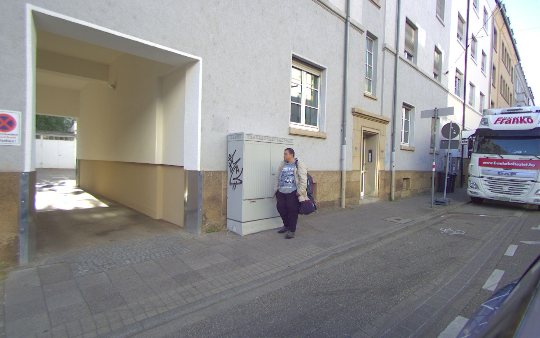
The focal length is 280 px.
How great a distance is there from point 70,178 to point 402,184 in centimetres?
1736

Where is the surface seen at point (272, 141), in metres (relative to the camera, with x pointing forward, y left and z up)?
(5.59, -0.13, 0.47)

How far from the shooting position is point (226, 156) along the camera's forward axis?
5533 mm

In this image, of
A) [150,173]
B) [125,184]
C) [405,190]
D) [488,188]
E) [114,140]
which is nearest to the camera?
[150,173]

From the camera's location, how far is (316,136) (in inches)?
294

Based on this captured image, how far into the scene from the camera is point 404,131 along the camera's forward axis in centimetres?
1194

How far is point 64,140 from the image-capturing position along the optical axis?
961 inches

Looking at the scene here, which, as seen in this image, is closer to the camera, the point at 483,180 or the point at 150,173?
the point at 150,173

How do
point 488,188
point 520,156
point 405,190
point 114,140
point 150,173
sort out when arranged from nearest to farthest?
1. point 150,173
2. point 114,140
3. point 520,156
4. point 488,188
5. point 405,190

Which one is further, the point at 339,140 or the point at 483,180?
the point at 483,180

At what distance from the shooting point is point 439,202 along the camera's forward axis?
10239 millimetres

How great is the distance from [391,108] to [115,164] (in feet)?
32.4

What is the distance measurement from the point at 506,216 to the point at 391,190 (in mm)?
3438

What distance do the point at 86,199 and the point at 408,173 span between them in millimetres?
12005

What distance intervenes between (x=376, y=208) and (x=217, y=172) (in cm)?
533

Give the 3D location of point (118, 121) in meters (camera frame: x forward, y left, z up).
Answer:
(8.24, 4.37, 1.25)

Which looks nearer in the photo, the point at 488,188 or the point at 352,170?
the point at 352,170

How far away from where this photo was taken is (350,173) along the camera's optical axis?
8.67 meters

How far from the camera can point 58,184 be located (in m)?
12.8

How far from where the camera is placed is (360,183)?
10977 millimetres

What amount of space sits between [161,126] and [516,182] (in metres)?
11.9

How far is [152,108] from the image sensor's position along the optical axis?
6.34 metres

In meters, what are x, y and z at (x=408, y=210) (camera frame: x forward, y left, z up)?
(8.27, -4.22, -1.28)
